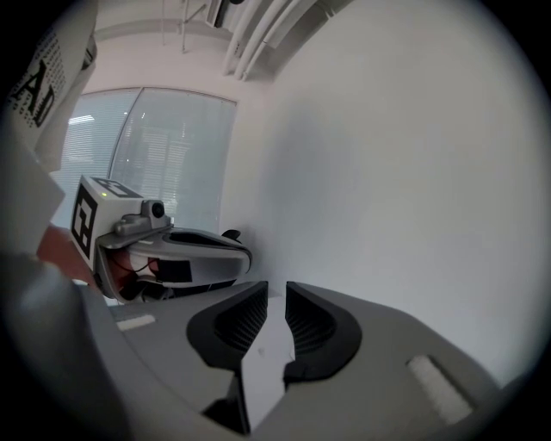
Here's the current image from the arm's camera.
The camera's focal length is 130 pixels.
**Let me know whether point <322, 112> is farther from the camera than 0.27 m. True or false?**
true

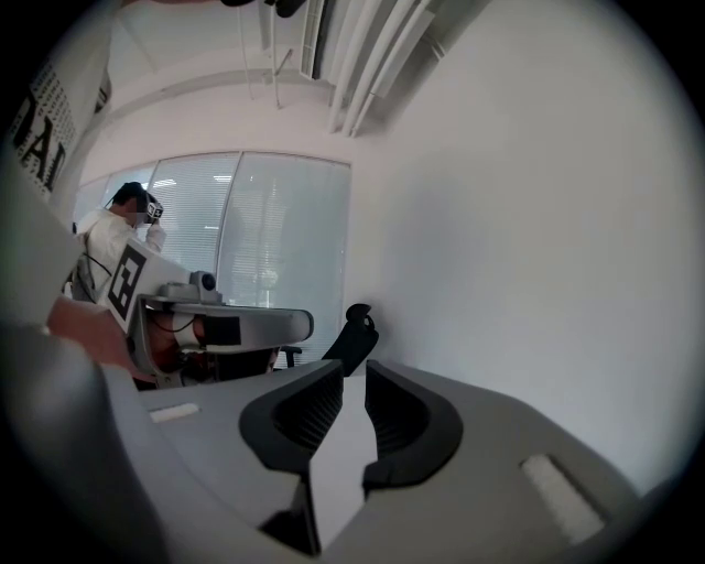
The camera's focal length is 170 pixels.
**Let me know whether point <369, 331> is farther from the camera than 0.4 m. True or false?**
true

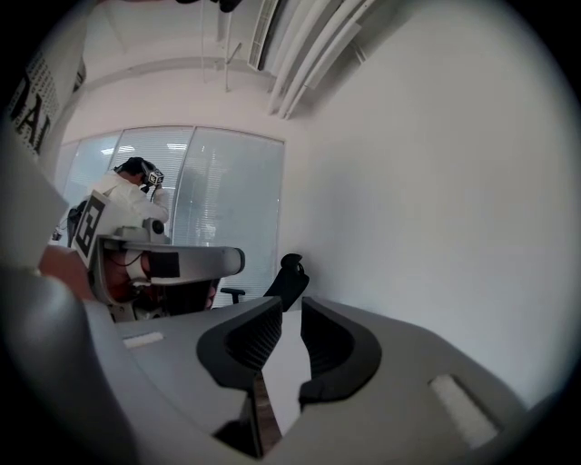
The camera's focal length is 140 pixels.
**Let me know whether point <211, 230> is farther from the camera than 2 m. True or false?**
false

